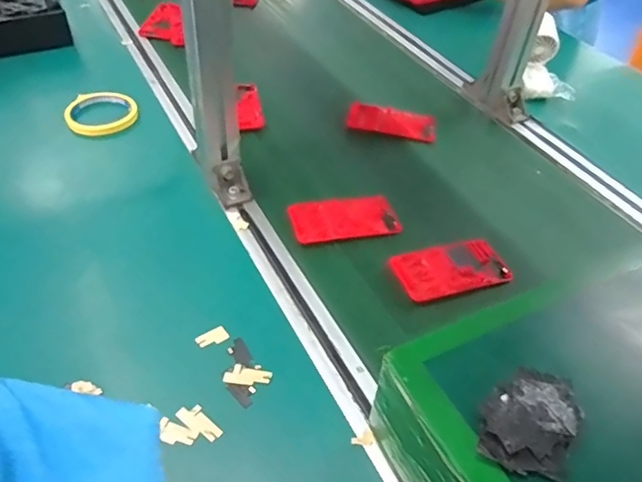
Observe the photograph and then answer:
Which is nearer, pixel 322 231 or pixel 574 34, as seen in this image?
pixel 322 231

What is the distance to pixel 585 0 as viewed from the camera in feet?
3.30

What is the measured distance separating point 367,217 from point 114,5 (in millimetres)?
673

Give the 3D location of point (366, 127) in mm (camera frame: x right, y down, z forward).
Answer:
(64, -161, 758)

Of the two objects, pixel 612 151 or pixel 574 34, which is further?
pixel 574 34

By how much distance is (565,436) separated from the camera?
1.056ft

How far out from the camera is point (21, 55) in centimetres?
83.6

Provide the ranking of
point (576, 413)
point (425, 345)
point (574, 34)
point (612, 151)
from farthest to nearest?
point (574, 34), point (612, 151), point (425, 345), point (576, 413)

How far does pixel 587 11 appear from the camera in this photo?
3.744ft

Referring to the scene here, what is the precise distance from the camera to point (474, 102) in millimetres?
822

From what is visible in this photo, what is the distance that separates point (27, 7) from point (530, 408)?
2.911ft

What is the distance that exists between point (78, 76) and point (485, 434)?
2.530ft

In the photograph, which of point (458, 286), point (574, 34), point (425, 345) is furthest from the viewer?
point (574, 34)

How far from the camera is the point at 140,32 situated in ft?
2.96

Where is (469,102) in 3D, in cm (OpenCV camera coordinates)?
(22.9, -21.3, 82.6)

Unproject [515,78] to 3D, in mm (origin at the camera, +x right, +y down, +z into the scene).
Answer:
(282, -236, 774)

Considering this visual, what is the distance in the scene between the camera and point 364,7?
1042 mm

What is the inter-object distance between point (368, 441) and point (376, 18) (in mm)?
822

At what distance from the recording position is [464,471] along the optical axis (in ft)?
1.05

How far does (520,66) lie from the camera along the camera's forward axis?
2.503 feet

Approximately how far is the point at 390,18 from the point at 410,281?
0.68 meters

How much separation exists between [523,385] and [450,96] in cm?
59.6
